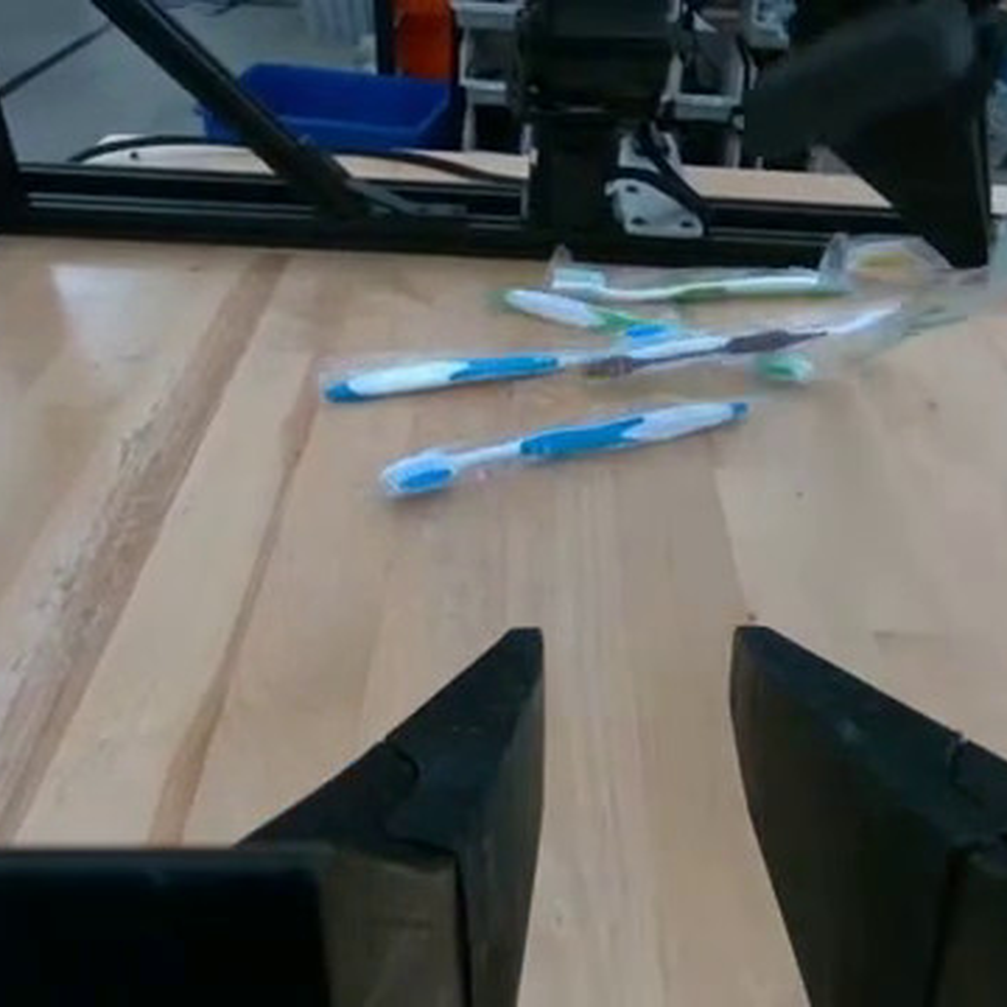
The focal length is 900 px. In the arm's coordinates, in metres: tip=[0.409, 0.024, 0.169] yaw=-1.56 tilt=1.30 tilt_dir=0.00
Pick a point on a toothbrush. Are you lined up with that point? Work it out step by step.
Toothbrush: pixel (434, 471)
Where the gripper would land, going straight down: below the image
Offset right in the image ≈ -0.054 m
Offset up in the image ≈ 0.252 m
Image right, in the arm's axes = (cos(yaw), sin(yaw)) = (cos(-1.56), sin(-1.56)) = (0.011, -1.000)
Image up, in the arm's axes = (-sin(yaw), cos(yaw)) = (1.000, 0.011)
Move = offset right × image right + offset up × image up = -0.054 × (0.011, -1.000) + 0.252 × (1.000, 0.011) = (0.251, 0.057) m
Target = tip + move = (0.409, 0.024) + (0.251, 0.057) = (0.660, 0.081) m
Distance to move = √(0.251² + 0.057²) = 0.257 m
Lined up (within 0.02 m)? 0.257 ≥ 0.02, so no
